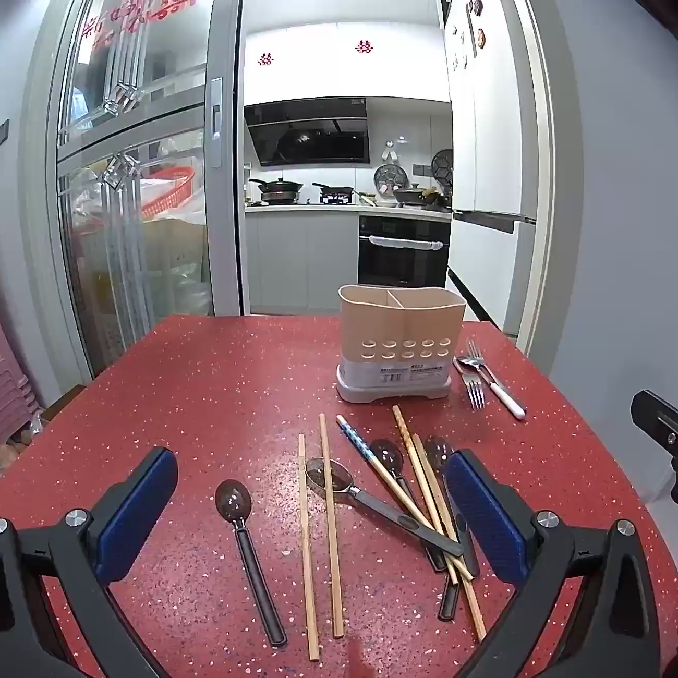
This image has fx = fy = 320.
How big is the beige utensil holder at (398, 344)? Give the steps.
True size ≈ 14.2 cm
Edges: (397, 397), (400, 288)
Size in pixels = sqrt((400 - 397)^2 + (397 - 288)^2) = 109 px
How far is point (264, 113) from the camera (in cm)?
180.5
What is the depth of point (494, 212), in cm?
71.0
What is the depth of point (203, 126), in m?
0.536
